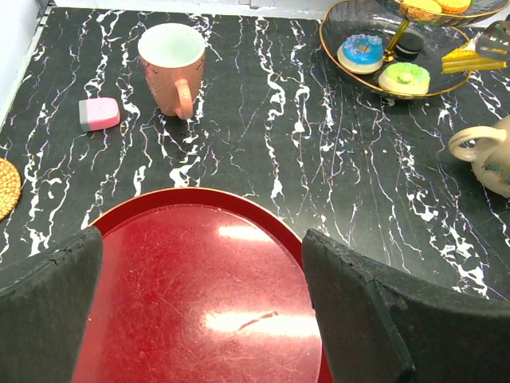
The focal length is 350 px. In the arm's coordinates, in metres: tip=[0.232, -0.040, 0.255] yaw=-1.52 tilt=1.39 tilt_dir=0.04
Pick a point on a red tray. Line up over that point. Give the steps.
Red tray: pixel (202, 317)
Where the gripper would land: (197, 326)
Offset right in the image ≈ 0.005 m
Offset up in the image ≈ 0.010 m
Image right, in the arm's axes = (cos(yaw), sin(yaw)) = (cos(-1.52), sin(-1.52)) = (0.051, -0.999)
Image up, in the arm's axes = (-sin(yaw), cos(yaw)) = (0.999, 0.051)
Move = offset right × image right + offset up × image up = 0.005 × (0.051, -0.999) + 0.010 × (0.999, 0.051) = (0.010, -0.004) m
New position = tip + move = (0.232, -0.040) + (0.010, -0.004) = (0.242, -0.044) m
Distance to move = √(0.010² + (-0.004)²) = 0.011 m
Lined up before moving (within 0.02 m)? 0.011 < 0.02, so yes
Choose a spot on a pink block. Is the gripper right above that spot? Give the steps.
Pink block: pixel (99, 109)
Where the gripper would land: (197, 326)
Offset right in the image ≈ -0.138 m
Offset up in the image ≈ 0.277 m
Image right, in the arm's axes = (cos(yaw), sin(yaw)) = (cos(-1.52), sin(-1.52)) = (0.051, -0.999)
Image up, in the arm's axes = (-sin(yaw), cos(yaw)) = (0.999, 0.051)
Move = offset right × image right + offset up × image up = -0.138 × (0.051, -0.999) + 0.277 × (0.999, 0.051) = (0.270, 0.152) m
New position = tip + move = (0.232, -0.040) + (0.270, 0.152) = (0.502, 0.112) m
Distance to move = √(0.270² + 0.152²) = 0.310 m
Lined up (within 0.02 m)? 0.310 ≥ 0.02, so no
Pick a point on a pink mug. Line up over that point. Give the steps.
Pink mug: pixel (171, 44)
Where the gripper would land: (197, 326)
Offset right in the image ≈ -0.036 m
Offset up in the image ≈ 0.316 m
Image right, in the arm's axes = (cos(yaw), sin(yaw)) = (cos(-1.52), sin(-1.52)) = (0.051, -0.999)
Image up, in the arm's axes = (-sin(yaw), cos(yaw)) = (0.999, 0.051)
Move = offset right × image right + offset up × image up = -0.036 × (0.051, -0.999) + 0.316 × (0.999, 0.051) = (0.314, 0.052) m
New position = tip + move = (0.232, -0.040) + (0.314, 0.052) = (0.546, 0.012) m
Distance to move = √(0.314² + 0.052²) = 0.318 m
Lined up before moving (within 0.02 m)? 0.318 ≥ 0.02, so no
